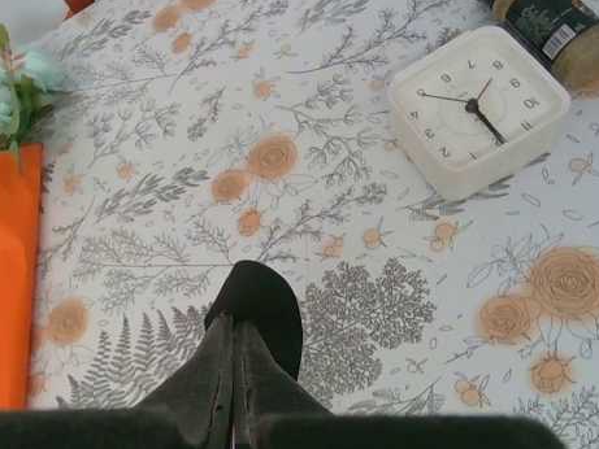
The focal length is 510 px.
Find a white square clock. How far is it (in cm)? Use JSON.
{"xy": [477, 108], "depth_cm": 32.1}
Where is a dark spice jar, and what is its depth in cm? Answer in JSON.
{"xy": [567, 36], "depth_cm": 31.1}
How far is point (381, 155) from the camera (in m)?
0.370
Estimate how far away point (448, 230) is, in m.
0.337
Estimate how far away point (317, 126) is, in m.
0.396
